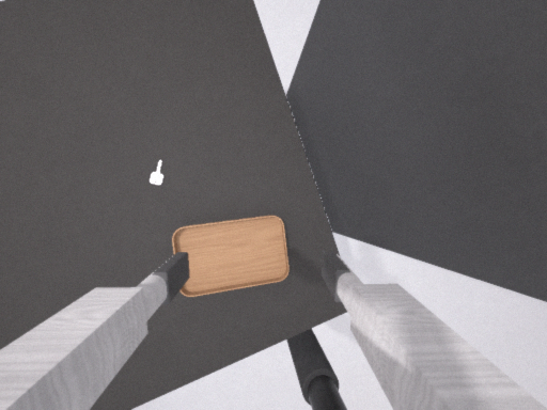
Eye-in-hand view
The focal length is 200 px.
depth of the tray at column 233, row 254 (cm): 44.5
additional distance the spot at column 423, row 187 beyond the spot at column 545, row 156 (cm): 21.6
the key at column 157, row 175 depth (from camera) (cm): 42.3
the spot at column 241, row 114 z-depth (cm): 45.0
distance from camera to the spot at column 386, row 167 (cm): 61.5
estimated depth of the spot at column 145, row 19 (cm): 42.2
